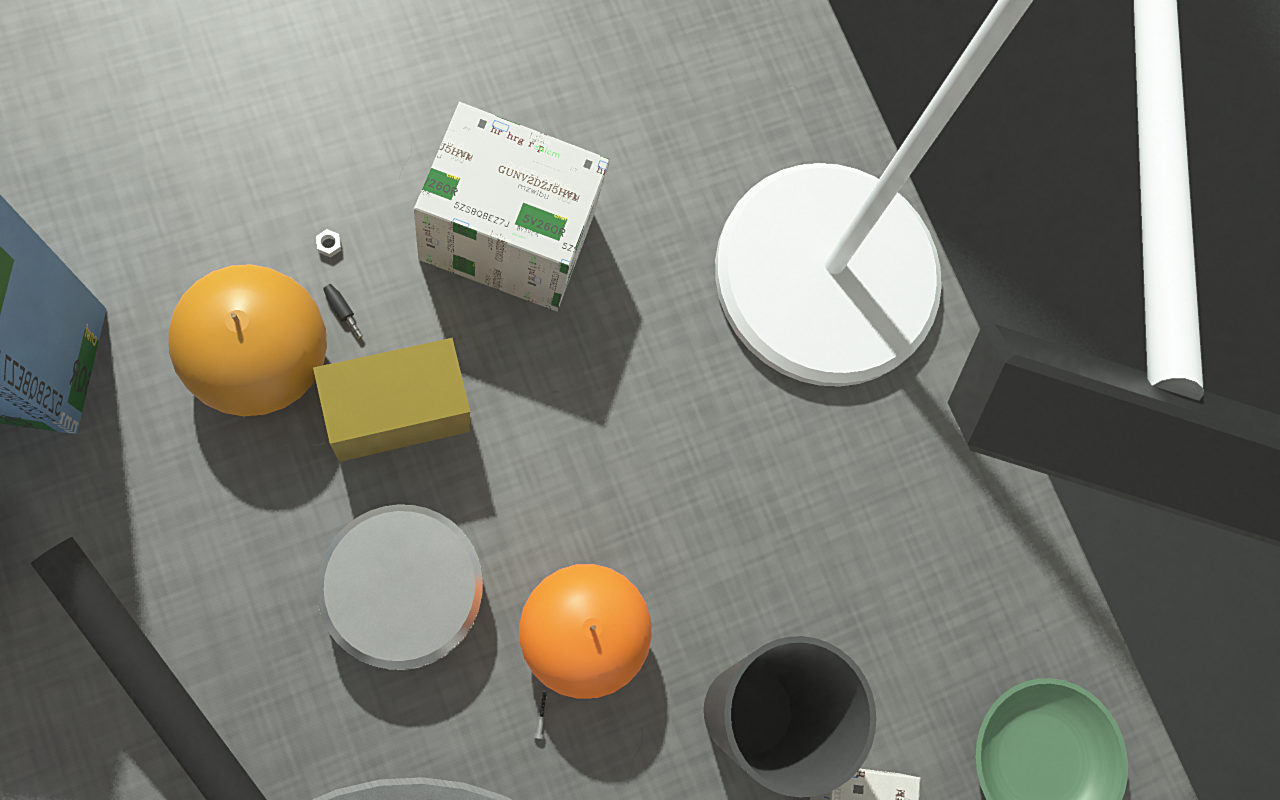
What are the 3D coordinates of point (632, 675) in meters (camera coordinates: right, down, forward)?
(-0.004, 0.142, 0.636)

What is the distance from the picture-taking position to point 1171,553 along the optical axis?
5.276 ft

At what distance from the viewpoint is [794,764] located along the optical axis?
2.063ft

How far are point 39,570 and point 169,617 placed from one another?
0.086m

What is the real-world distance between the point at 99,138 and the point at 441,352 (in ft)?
0.802

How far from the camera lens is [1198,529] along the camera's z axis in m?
1.621

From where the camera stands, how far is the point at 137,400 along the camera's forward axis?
0.673m

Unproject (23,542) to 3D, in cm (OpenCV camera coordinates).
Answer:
(-32.4, 7.5, 64.8)

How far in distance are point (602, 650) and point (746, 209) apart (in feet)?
0.907

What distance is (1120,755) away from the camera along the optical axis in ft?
2.261

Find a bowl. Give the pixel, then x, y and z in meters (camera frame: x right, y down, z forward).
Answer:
(1050, 745), at (0.233, 0.196, 0.699)

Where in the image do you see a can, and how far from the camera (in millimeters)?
(399, 587), 637 millimeters

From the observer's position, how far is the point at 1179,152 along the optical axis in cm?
32.6

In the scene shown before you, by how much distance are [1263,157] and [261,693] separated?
1640mm

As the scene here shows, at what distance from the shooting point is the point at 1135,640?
1574 millimetres

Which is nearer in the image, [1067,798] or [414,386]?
[414,386]

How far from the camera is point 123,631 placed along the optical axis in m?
0.585

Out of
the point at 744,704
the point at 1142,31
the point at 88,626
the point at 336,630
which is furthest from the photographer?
the point at 744,704

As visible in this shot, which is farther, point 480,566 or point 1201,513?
point 480,566
